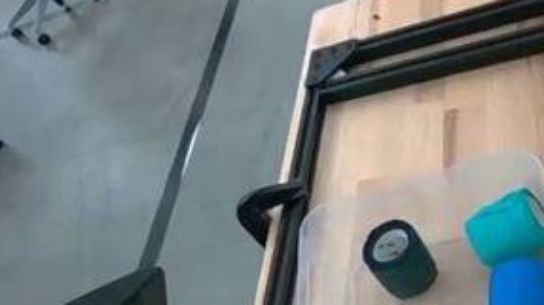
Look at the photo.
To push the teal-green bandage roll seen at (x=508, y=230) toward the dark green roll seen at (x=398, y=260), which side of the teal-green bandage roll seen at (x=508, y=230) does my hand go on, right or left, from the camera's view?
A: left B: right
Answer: B: right
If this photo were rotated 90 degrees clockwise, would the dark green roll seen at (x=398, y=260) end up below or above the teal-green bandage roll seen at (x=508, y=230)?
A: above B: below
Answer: A: above
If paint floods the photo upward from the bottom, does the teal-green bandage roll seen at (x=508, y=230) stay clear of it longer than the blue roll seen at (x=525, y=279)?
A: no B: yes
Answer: B: yes
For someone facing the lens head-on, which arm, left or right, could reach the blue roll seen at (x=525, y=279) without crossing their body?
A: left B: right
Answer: A: left
